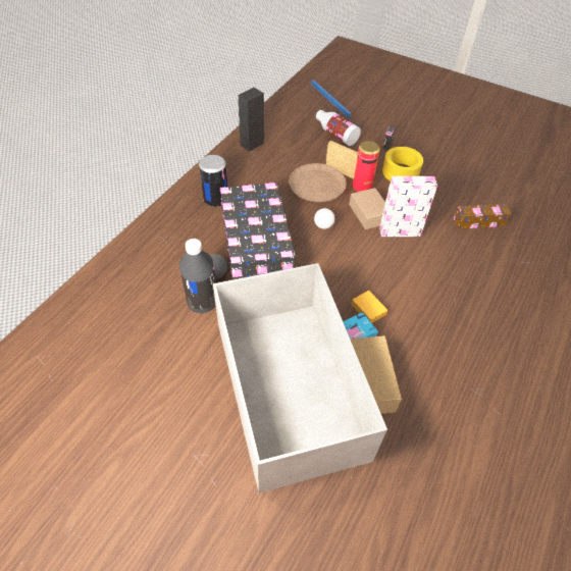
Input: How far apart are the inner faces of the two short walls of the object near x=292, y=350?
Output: around 355 mm
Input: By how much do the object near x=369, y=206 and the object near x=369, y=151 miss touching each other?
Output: around 25 mm
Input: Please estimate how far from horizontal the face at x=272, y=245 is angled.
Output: around 0°
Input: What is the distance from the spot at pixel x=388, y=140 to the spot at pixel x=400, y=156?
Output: around 65 mm
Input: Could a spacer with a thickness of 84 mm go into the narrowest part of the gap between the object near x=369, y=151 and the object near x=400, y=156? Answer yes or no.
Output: no
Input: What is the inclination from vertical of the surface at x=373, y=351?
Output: around 90°
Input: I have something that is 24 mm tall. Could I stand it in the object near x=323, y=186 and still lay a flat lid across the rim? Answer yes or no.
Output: no
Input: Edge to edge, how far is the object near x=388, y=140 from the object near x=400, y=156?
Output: around 47 mm
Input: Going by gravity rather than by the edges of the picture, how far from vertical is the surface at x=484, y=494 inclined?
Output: around 90°
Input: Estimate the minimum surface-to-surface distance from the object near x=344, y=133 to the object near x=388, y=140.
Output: around 75 mm
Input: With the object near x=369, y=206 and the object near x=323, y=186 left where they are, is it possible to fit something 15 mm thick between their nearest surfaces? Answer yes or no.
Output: yes
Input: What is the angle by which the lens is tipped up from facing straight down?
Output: around 38°
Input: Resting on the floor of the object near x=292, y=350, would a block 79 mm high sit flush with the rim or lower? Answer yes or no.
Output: yes
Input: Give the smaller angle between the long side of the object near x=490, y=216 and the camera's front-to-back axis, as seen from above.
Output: around 82°
